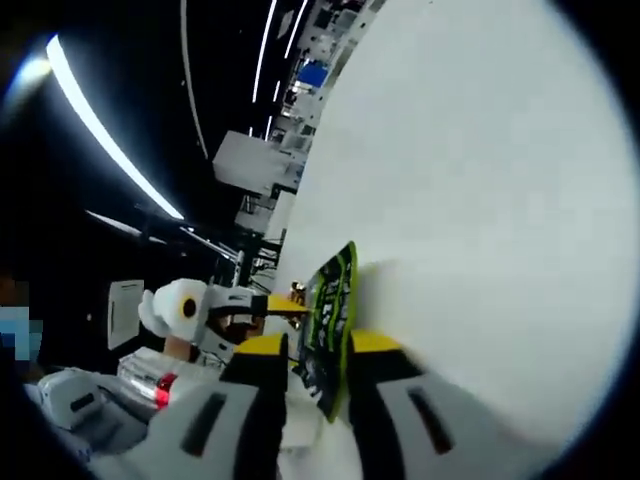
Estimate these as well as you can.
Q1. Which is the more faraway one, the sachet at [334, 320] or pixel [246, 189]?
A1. Pixel [246, 189] sits farther back.

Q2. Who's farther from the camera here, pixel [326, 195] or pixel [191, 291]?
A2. I think pixel [326, 195].

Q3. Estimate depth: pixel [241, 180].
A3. It's about 4.536 meters away.

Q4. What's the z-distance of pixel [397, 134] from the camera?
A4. About 0.147 meters.

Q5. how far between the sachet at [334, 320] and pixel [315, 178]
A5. It's about 0.371 meters.

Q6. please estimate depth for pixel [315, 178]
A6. About 0.451 meters.

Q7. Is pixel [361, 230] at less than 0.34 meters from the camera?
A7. Yep

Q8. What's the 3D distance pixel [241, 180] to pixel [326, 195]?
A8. Somewhere around 4.766 meters.

